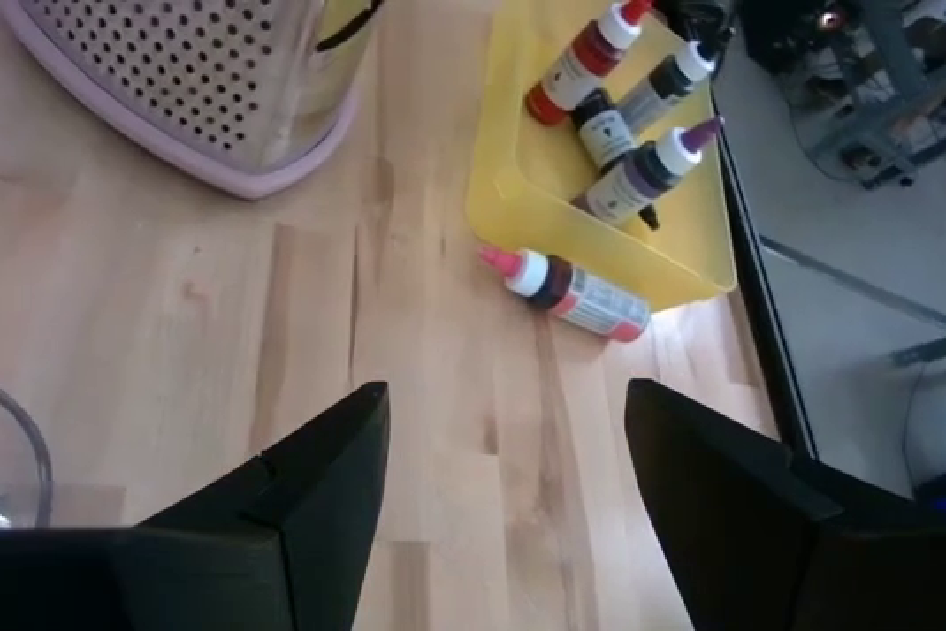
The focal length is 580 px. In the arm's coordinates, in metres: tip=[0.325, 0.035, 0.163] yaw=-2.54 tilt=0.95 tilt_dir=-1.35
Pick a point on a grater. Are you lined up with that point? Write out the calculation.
Grater: pixel (213, 76)
Spot straight below the gripper: (299, 529)
Offset right in the image ≈ -0.076 m
Offset up in the image ≈ 0.160 m
Image right, in the arm's axes = (cos(yaw), sin(yaw)) = (cos(-2.54), sin(-2.54)) = (-0.824, -0.566)
Image up, in the arm's axes = (-sin(yaw), cos(yaw)) = (0.566, -0.824)
Move = offset right × image right + offset up × image up = -0.076 × (-0.824, -0.566) + 0.160 × (0.566, -0.824) = (0.153, -0.089) m
New position = tip + move = (0.325, 0.035) + (0.153, -0.089) = (0.478, -0.054) m
Distance to move = √(0.153² + (-0.089)²) = 0.177 m
Lined up (within 0.02 m)? 0.177 ≥ 0.02, so no
